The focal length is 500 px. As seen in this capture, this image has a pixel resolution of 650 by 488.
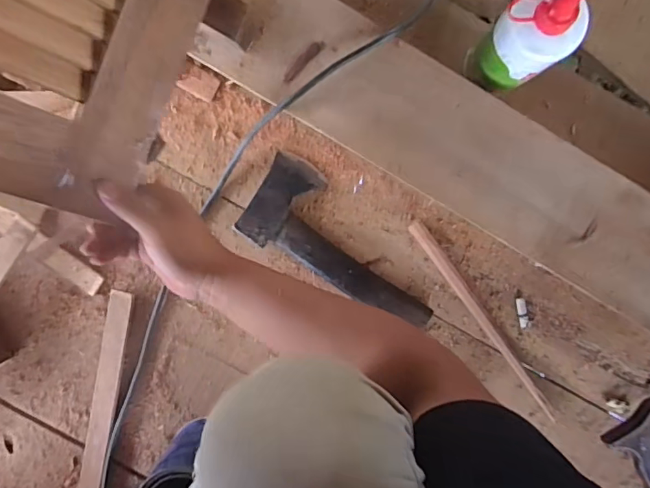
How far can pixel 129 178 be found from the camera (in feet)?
1.43

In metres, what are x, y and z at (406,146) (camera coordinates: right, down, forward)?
(0.087, -0.104, 0.535)

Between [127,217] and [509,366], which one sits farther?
[509,366]

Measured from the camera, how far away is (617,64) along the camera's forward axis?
23.87 inches

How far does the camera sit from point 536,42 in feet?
1.38

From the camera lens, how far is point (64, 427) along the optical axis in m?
0.67

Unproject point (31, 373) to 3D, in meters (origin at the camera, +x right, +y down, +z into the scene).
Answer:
(-0.390, 0.172, 0.669)

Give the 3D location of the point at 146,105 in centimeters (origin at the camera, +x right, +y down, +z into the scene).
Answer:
(-15.3, -11.9, 43.2)

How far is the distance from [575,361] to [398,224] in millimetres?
284

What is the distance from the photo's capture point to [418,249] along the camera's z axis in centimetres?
62.4

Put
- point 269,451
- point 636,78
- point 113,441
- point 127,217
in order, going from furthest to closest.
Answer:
point 113,441 > point 636,78 > point 127,217 > point 269,451

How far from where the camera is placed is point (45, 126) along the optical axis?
0.39 meters

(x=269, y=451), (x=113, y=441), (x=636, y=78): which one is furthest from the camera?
(x=113, y=441)

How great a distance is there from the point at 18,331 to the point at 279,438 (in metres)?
0.53

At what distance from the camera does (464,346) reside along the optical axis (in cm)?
64.6

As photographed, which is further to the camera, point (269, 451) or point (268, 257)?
point (268, 257)

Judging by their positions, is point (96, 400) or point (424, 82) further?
point (96, 400)

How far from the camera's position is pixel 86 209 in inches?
16.70

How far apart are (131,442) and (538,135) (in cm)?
63.0

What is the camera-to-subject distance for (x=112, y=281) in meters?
0.65

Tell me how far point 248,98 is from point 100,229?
248 mm

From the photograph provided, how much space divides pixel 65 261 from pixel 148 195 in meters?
0.27

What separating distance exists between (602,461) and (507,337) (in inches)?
8.29
